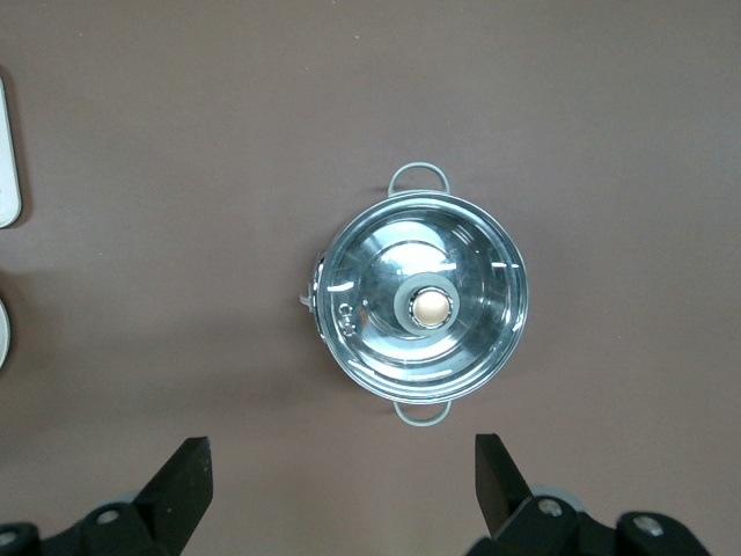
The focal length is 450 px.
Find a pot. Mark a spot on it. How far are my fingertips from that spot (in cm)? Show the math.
Where the fingertips would meet: pixel (343, 443), depth ≈ 16.4 cm
Pot: pixel (415, 298), depth ≈ 46.9 cm
Forward = object depth − fingertip depth = 46.9 − 16.4 = 30.5 cm
Right of the fingertips ≈ 5.4 cm
Down from the fingertips ≈ -4.1 cm
Distance = √(forward² + right² + down²) = √(30.5² + 5.4² + (-4.1)²) = 31.2 cm
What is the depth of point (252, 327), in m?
0.638
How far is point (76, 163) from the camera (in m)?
0.605
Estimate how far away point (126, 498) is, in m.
0.639
